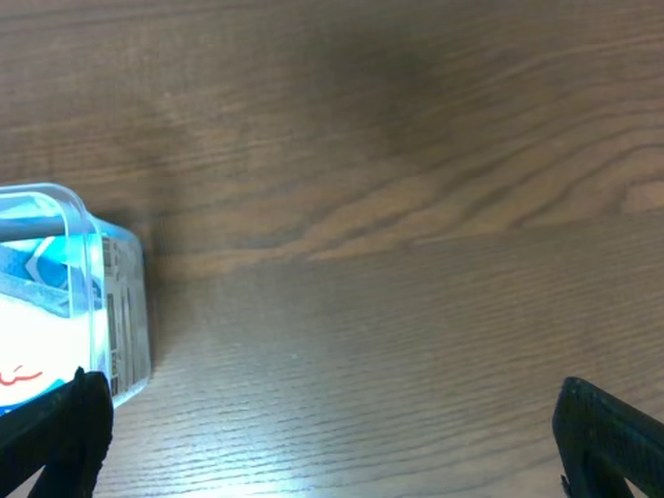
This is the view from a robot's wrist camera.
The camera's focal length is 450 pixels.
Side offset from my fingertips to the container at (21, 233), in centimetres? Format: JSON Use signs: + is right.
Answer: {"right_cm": -19.2}
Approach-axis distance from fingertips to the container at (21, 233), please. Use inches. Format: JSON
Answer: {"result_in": 7.0}
